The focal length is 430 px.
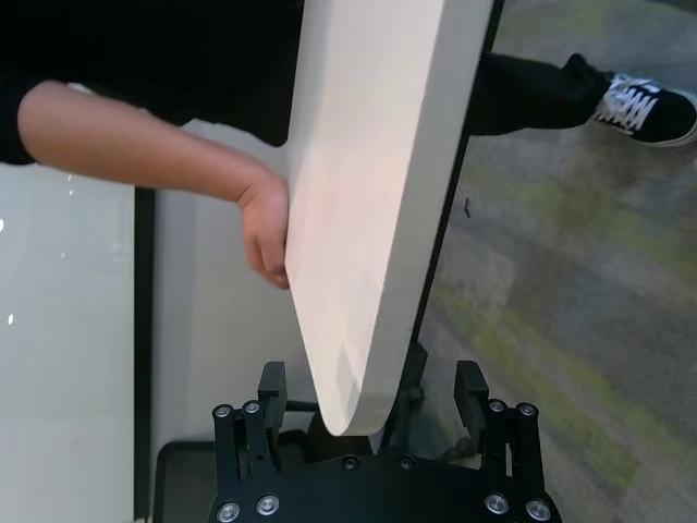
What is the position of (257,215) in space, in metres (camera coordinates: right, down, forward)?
(-0.089, -0.052, 0.442)

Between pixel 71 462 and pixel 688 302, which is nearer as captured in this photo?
pixel 688 302

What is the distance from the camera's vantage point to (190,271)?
53.99 inches

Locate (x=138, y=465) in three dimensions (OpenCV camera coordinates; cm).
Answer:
(-75.9, 74.1, 157.2)

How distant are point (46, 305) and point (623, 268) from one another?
5.061 feet

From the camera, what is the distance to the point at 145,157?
43.8 centimetres

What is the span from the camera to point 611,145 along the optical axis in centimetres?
96.2

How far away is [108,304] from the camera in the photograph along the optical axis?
1323 mm

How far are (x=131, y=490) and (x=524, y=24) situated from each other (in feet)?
6.856

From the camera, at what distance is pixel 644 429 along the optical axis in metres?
0.862

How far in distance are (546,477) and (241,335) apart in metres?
1.025

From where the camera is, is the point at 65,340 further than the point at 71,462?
No

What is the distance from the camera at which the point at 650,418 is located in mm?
851

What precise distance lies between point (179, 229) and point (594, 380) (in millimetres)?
1194

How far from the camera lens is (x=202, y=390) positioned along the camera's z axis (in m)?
1.548

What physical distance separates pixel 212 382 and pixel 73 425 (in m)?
0.470

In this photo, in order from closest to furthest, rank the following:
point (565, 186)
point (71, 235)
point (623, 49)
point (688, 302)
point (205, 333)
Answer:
point (688, 302)
point (623, 49)
point (565, 186)
point (71, 235)
point (205, 333)

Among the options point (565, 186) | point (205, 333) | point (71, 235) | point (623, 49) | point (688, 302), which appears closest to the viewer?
point (688, 302)

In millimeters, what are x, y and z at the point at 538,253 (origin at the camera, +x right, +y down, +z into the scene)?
(528, -34, 1152)

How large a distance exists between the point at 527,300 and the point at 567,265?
16.3cm

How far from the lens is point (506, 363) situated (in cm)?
124.6

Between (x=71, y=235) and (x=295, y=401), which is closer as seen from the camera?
(x=71, y=235)

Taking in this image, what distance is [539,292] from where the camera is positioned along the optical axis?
114.1 cm
